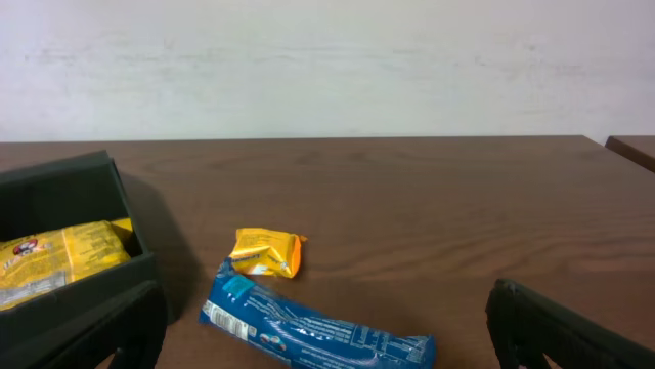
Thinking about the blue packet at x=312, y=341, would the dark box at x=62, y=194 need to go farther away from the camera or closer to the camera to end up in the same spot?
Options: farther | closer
closer
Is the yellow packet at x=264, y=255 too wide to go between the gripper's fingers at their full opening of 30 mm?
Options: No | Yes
Yes
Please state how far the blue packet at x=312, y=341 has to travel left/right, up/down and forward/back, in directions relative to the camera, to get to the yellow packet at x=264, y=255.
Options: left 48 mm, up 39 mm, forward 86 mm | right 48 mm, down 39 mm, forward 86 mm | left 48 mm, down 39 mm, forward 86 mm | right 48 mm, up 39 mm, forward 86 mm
left 48 mm, up 39 mm, forward 86 mm
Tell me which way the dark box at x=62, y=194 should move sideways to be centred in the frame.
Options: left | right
right
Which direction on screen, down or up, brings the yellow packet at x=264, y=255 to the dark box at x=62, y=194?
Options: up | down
up
